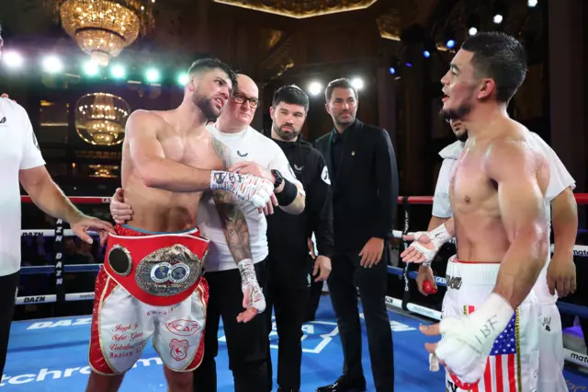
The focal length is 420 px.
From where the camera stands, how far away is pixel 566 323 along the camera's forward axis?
382 centimetres

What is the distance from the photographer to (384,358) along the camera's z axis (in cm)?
248

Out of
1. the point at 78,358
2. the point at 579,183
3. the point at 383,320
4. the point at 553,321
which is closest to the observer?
the point at 553,321

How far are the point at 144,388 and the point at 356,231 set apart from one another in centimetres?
168

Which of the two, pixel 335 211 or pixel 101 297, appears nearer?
pixel 101 297

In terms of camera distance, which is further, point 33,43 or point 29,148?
point 33,43

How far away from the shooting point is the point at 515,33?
7281 mm

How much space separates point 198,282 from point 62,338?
2732 mm

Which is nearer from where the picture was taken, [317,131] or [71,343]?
[71,343]

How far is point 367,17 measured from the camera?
9148 millimetres

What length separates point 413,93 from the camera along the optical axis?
9391mm

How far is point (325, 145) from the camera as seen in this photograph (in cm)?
302

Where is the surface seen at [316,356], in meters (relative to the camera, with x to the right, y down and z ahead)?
(0.18, 1.29, 3.40)

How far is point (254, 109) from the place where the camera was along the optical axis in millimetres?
2197

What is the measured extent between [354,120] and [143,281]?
5.77 ft

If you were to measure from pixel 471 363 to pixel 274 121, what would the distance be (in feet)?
6.25

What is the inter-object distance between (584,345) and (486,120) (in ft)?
9.79

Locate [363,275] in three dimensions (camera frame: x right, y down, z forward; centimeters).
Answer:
(42, 49, 258)

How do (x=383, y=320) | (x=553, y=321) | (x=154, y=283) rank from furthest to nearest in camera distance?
(x=383, y=320) > (x=154, y=283) > (x=553, y=321)

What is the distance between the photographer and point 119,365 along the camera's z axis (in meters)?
1.67

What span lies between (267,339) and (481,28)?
7.48m

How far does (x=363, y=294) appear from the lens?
2.60 m

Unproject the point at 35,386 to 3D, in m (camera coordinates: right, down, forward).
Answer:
(-1.69, 1.24, 2.76)
